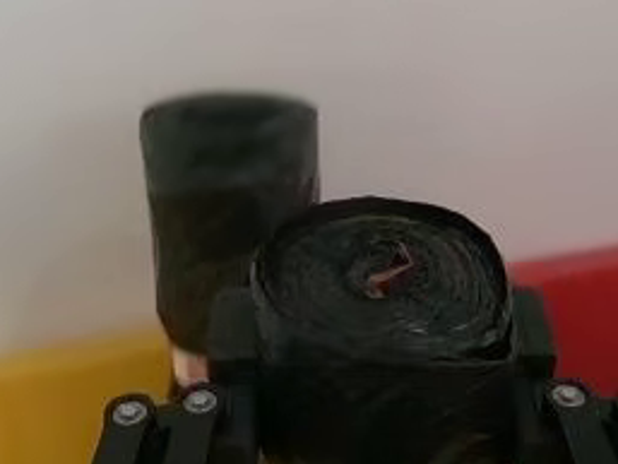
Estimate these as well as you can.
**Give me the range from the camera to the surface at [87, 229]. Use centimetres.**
32.5 cm

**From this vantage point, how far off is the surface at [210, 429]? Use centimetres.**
15.2 cm

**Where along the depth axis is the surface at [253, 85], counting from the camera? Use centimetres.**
30.6 cm

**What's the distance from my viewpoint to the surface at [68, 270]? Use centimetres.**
33.0 cm

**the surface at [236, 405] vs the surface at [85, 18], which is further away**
the surface at [85, 18]

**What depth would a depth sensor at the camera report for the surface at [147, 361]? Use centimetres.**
33.6 cm

